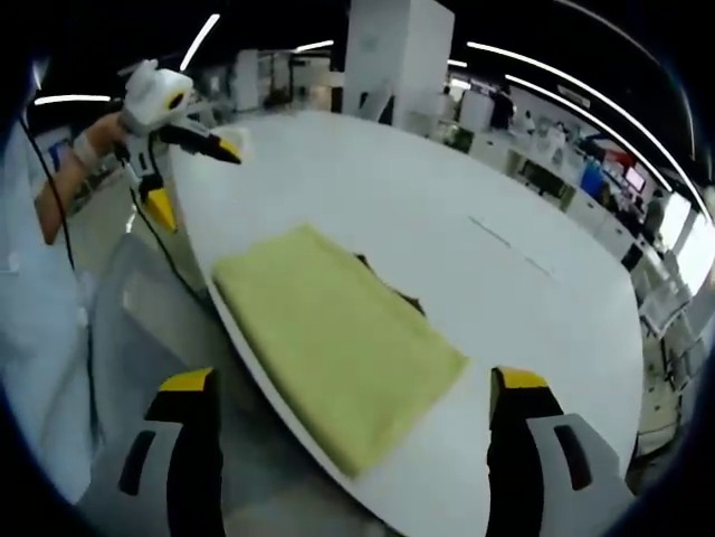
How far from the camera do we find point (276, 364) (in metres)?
0.26

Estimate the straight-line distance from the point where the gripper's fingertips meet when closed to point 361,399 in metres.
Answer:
0.14

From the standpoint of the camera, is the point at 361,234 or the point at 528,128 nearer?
the point at 361,234

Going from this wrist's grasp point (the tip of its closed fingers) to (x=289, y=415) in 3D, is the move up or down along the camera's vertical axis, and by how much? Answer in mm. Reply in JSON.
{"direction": "down", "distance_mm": 106}

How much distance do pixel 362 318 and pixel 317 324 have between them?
6.1cm

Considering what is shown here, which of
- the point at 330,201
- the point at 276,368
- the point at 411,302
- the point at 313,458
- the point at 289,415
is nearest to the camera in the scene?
the point at 313,458

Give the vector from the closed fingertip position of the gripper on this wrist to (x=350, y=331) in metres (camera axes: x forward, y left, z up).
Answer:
(0.175, 0.016, -0.026)

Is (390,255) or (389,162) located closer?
(390,255)

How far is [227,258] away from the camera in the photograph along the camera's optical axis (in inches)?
14.80

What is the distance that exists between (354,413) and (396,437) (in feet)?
0.18

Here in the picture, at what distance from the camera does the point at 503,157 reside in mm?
1788

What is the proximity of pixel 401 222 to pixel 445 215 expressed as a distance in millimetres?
132

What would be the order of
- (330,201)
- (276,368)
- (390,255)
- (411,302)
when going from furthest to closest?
(330,201) > (390,255) > (411,302) > (276,368)

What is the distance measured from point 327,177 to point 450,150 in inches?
29.88

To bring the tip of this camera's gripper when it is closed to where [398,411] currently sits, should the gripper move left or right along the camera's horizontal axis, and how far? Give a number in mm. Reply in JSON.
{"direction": "right", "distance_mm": 39}

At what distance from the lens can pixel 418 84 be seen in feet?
7.16

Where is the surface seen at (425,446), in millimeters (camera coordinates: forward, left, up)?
(200, -79, -197)

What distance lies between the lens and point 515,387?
0.224 ft

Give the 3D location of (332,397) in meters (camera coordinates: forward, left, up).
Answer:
(0.239, 0.024, -0.145)

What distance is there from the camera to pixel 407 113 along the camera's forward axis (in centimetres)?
240.0

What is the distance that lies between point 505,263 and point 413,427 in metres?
0.38

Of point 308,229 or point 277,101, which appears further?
point 277,101

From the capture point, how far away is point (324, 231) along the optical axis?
0.45m

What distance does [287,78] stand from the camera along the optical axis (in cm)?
428.1

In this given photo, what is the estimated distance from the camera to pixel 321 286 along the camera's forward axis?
0.35 meters

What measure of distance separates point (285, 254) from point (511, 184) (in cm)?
97.1

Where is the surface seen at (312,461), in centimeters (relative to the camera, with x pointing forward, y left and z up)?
(18.5, 4.3, -20.1)
